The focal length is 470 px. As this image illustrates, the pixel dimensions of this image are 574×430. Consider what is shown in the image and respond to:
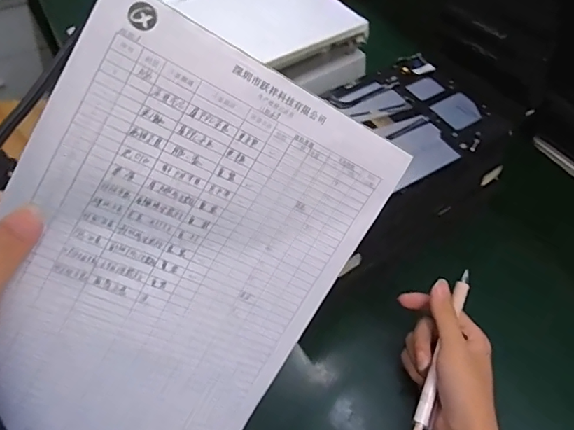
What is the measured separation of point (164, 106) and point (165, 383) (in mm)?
191

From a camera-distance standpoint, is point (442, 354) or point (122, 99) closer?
point (122, 99)

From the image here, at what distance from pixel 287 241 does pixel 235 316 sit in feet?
0.21

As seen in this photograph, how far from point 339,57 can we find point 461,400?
393mm

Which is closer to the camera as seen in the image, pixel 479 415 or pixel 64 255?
pixel 64 255

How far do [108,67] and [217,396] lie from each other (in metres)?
0.24

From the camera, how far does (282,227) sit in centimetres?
31.4

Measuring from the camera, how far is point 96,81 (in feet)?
0.78

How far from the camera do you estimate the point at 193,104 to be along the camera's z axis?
0.26 m

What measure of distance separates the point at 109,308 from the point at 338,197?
0.530ft

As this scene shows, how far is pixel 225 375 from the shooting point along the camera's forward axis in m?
0.34

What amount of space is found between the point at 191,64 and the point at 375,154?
0.13 m

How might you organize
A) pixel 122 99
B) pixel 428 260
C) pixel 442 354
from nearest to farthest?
pixel 122 99 → pixel 442 354 → pixel 428 260

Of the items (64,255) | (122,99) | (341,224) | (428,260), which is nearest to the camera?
(122,99)

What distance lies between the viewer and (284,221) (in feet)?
1.02

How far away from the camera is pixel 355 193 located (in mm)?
316

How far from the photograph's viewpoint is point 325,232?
32.3 centimetres

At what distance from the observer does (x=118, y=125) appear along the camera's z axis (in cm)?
25.1

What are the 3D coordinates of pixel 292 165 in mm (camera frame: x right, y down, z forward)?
(4, -31, 288)

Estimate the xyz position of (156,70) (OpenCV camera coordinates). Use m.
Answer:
(-0.068, -0.076, 0.243)

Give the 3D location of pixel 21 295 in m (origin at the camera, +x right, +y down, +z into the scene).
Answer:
(-0.156, 0.046, 0.287)

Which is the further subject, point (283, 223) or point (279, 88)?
point (283, 223)

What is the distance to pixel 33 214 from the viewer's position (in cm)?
26.3
